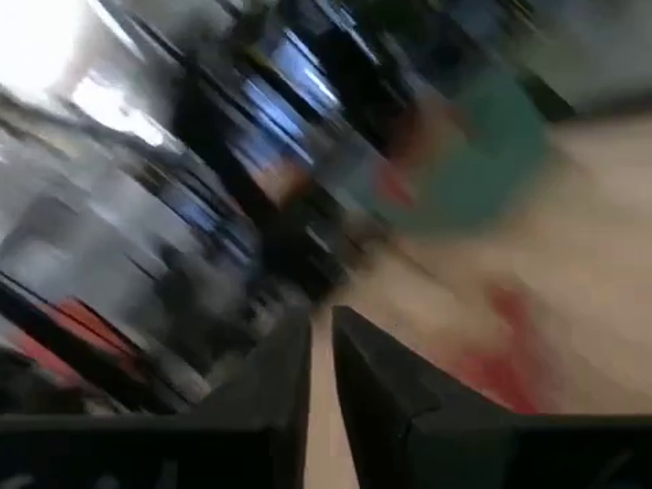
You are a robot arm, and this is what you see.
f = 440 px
Measured from the camera, the surface at (575, 110) is 54.3 cm away.
The surface at (640, 382) sits 26.8 cm from the camera.
The depth at the surface at (511, 279) is 41.9 cm.
Straight-line distance, the surface at (511, 279) to the surface at (302, 357): 38.3 cm.
